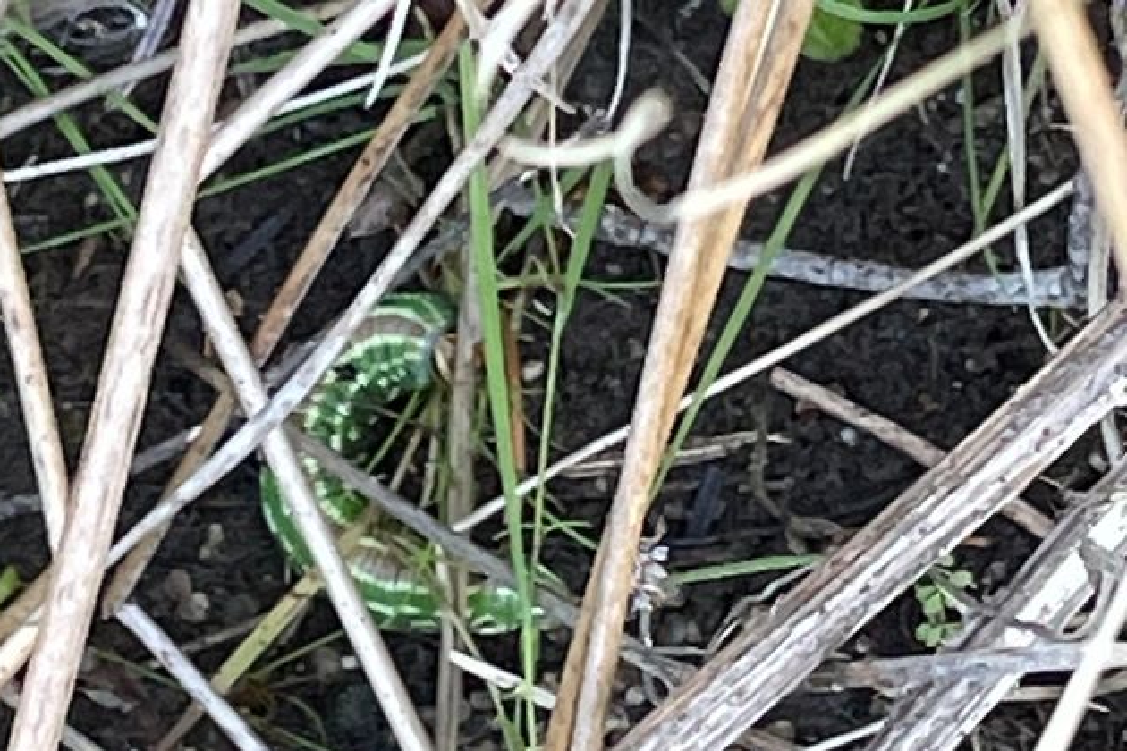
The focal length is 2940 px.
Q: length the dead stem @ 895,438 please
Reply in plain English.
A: 3.1 cm, roughly.
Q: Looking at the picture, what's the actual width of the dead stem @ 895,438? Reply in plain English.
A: About 0.2 cm across.
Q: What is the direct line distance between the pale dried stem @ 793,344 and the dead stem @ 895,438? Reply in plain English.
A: Close to 2.6 cm.
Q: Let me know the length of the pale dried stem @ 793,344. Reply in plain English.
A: My estimate is 6.4 cm.
